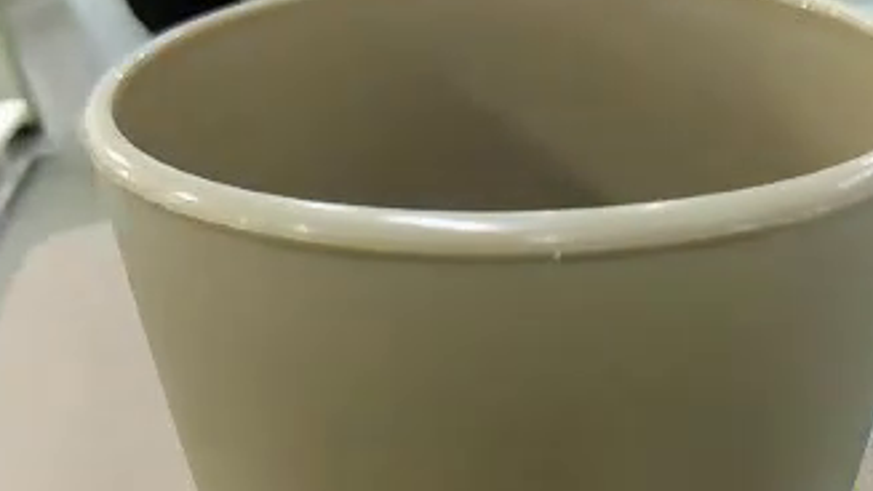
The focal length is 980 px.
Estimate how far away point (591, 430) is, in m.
0.064
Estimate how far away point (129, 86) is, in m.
0.089
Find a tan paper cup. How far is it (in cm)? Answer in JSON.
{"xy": [519, 268], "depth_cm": 5.8}
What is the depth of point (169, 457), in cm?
59.5
